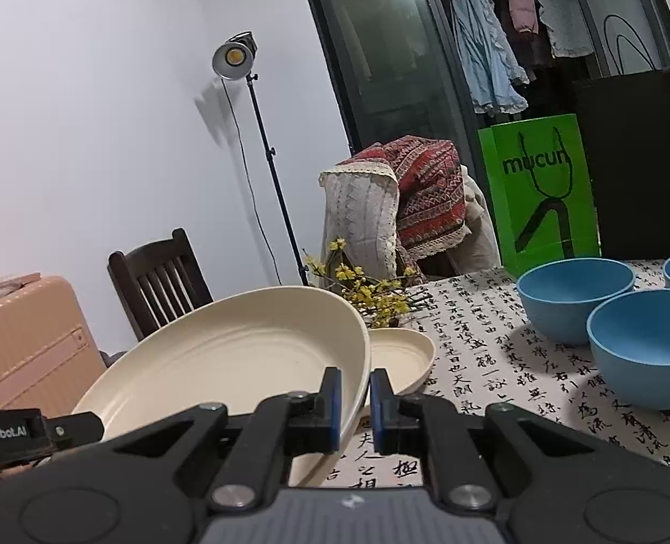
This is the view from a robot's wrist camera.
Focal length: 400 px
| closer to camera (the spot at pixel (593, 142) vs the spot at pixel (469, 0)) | spot at pixel (593, 142) |
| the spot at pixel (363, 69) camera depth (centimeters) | 207 |
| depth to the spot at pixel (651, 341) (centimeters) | 32 |
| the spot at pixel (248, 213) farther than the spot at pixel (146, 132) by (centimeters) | 83 |
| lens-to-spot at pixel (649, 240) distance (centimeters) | 57 |
